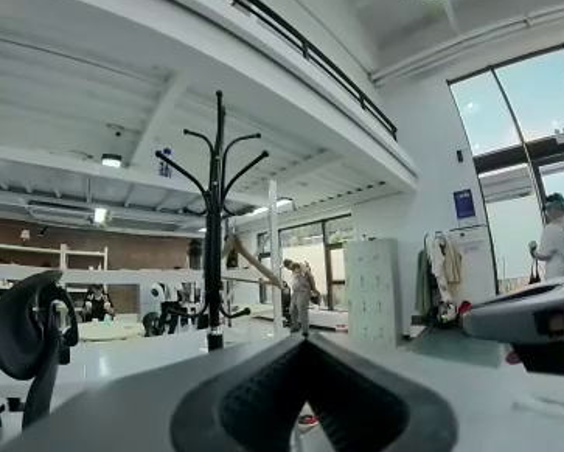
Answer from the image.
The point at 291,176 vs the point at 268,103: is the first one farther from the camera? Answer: Yes.
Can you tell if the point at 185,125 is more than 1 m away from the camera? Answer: Yes.
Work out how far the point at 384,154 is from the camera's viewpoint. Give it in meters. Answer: 2.75 m.
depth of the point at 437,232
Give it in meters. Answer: 3.30 m.
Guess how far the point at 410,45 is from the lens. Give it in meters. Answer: 3.41 m.
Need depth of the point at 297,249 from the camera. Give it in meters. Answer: 5.73 m.
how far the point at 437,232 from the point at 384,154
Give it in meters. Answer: 1.66 m.
